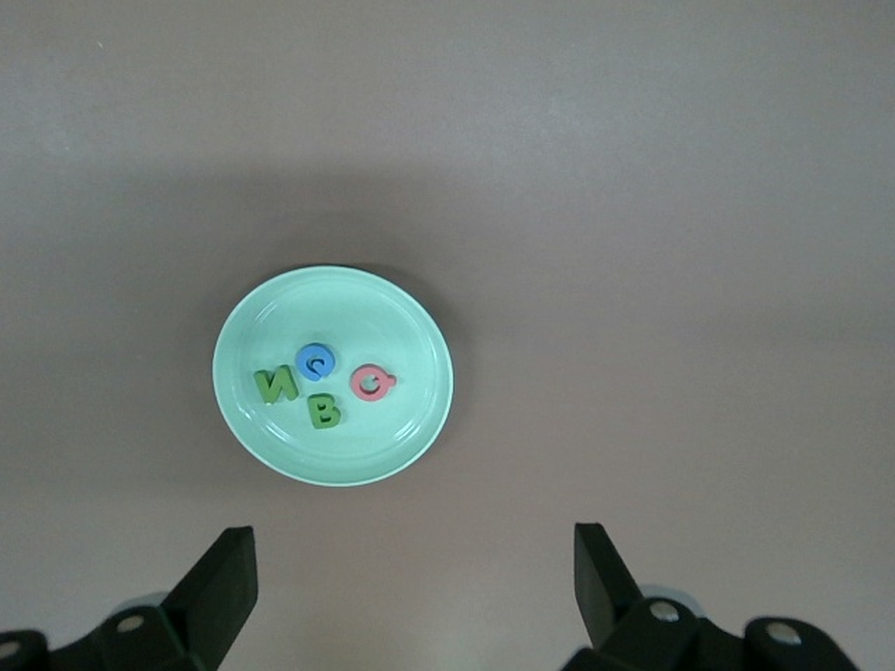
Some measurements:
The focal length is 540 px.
Operator: How must the green letter near (271, 385) translate in the camera frame (left/right, up/down, forward/back) to arrive where the mint green plate near (353, 311) is? Give it in millimeters.
Robot: 73 mm to the right / 63 mm up / 13 mm back
Operator: Would the mint green plate near (353, 311) turn out too wide for fingers spreading to 500 mm? Write 1 for yes and 0 for no.
Robot: 0
